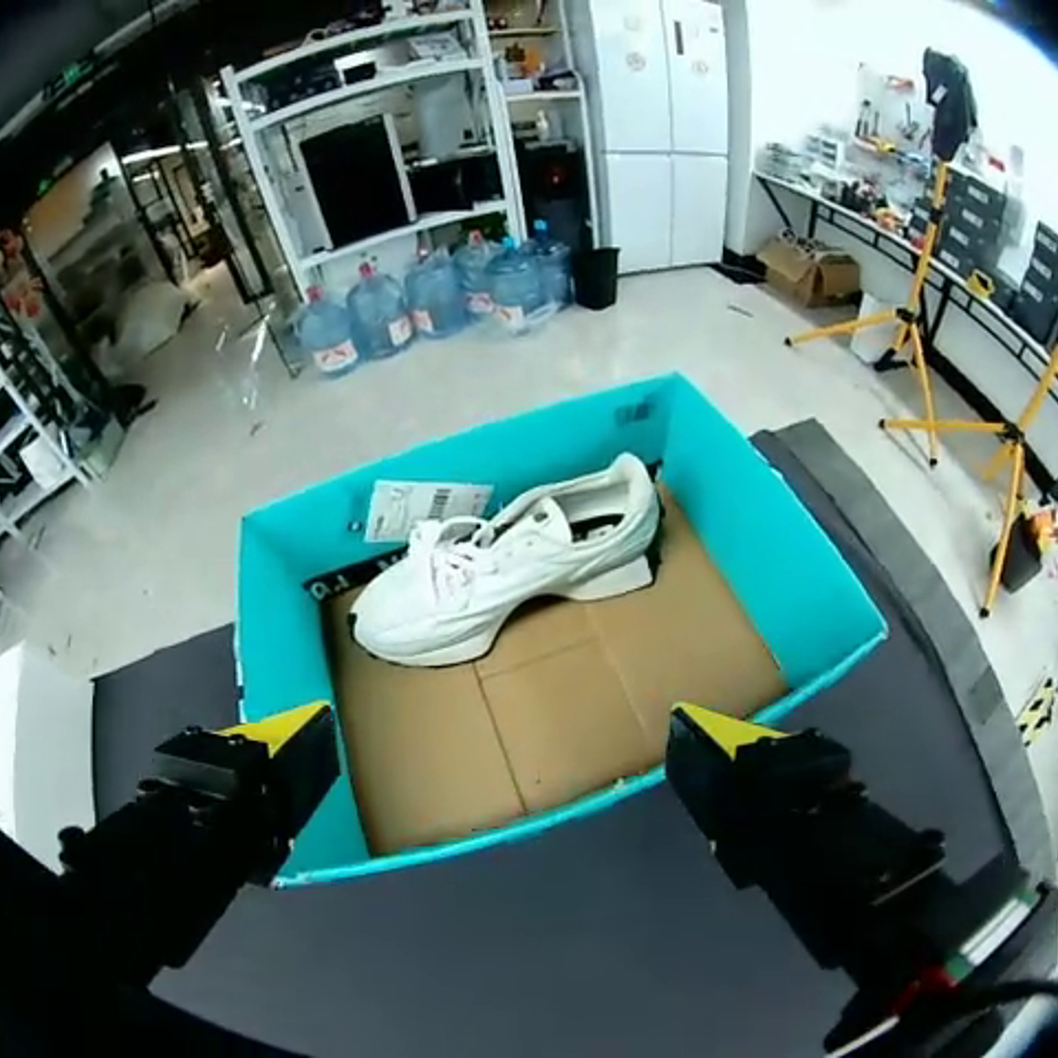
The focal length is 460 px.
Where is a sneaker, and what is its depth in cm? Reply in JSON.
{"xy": [505, 563], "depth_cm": 34.8}
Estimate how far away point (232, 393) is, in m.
2.344
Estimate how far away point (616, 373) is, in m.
1.848
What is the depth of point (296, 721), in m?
0.095
